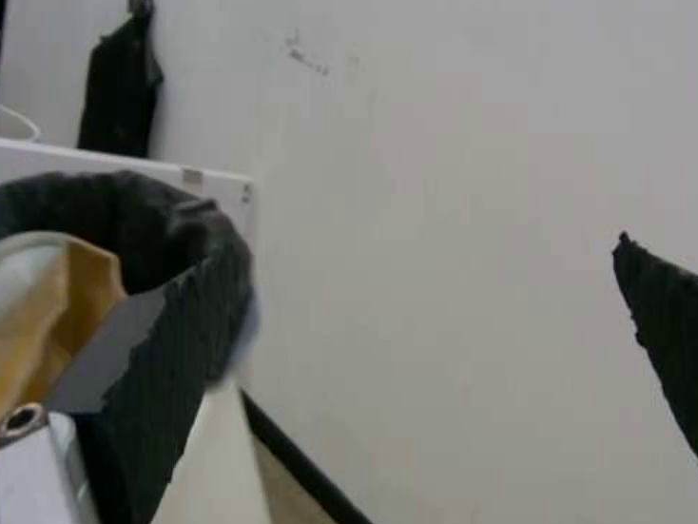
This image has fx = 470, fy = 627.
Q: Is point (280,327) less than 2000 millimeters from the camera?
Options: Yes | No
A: Yes
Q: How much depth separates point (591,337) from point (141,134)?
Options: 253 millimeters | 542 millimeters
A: 542 millimeters
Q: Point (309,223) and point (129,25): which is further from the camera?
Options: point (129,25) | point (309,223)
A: point (129,25)
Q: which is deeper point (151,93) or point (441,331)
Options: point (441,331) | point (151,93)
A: point (151,93)
